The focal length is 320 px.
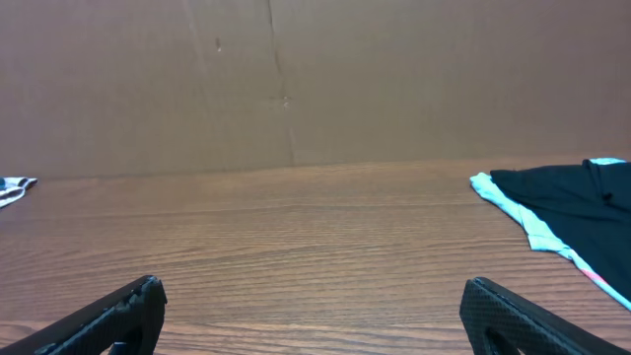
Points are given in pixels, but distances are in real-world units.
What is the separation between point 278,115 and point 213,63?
0.482 ft

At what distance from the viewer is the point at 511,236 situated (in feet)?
1.270

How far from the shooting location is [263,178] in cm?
60.9

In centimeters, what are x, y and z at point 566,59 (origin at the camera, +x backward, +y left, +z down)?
(-51.5, -41.3, -19.0)

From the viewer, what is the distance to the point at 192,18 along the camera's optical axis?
540 mm

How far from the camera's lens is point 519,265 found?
13.43 inches

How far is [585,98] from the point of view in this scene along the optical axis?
536 millimetres

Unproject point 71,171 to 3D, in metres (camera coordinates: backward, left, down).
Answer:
(-0.702, 0.535, -0.011)

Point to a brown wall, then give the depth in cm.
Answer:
(295, 80), 57.0 cm

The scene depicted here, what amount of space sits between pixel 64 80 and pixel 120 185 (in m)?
0.226

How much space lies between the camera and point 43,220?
1.801 feet

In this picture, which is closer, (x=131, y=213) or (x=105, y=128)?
(x=131, y=213)

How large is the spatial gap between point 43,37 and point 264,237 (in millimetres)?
561

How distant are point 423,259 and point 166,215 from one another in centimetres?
40.0

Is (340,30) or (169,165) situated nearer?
(340,30)

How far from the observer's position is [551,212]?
0.396 m

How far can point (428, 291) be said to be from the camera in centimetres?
32.4
